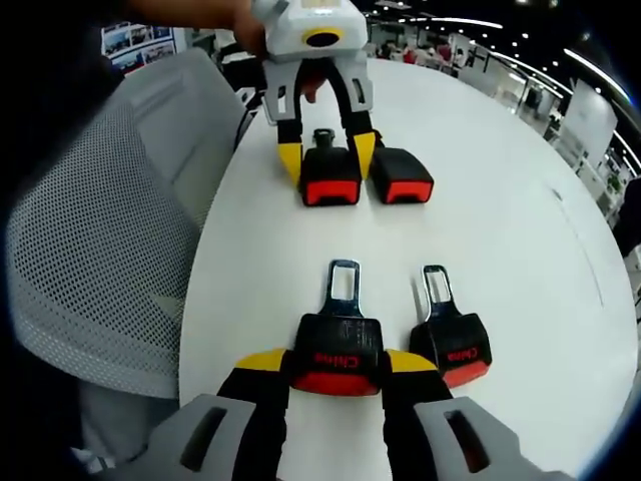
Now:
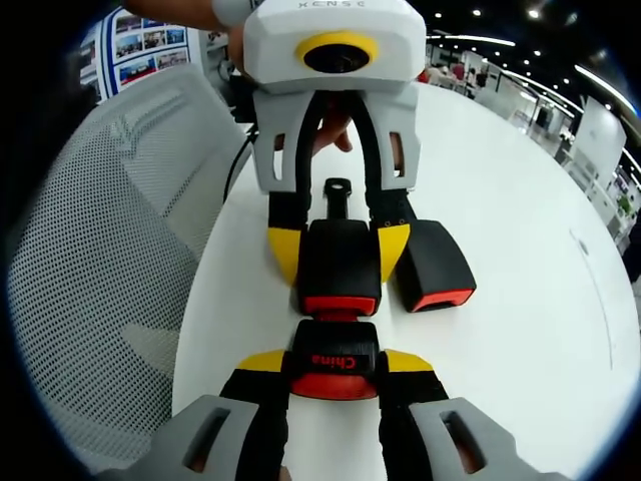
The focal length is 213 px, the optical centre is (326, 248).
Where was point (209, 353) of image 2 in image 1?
[227, 244]
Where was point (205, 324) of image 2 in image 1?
[224, 225]
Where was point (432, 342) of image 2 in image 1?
[406, 224]
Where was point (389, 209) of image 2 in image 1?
[359, 126]
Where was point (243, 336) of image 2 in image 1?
[256, 226]
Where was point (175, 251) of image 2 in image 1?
[195, 186]
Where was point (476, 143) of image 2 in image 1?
[448, 110]
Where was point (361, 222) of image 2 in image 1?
[342, 149]
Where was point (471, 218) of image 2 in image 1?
[435, 155]
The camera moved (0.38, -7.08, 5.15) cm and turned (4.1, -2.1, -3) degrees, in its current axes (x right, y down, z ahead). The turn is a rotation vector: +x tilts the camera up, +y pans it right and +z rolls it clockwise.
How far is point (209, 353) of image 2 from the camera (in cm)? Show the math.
Match in image 1: (227, 244)
Lens distortion: too large to triangulate
Depth by eye ≈ 12.3 cm
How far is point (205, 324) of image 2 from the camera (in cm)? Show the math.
Match in image 1: (224, 225)
Lens distortion: too large to triangulate
Depth by eye ≈ 13.6 cm
